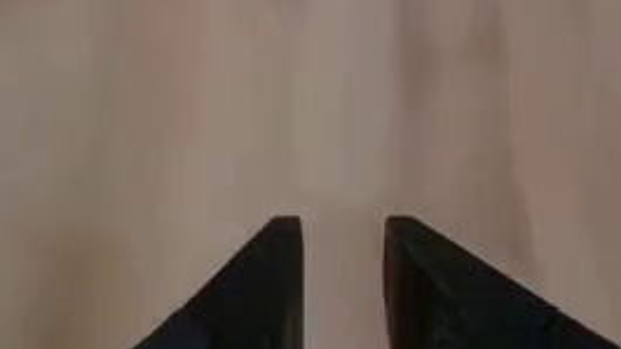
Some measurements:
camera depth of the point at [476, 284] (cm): 8.3
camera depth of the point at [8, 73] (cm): 32.2
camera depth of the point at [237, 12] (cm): 34.4
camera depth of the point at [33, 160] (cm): 30.5
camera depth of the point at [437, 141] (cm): 32.2
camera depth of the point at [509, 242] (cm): 30.5
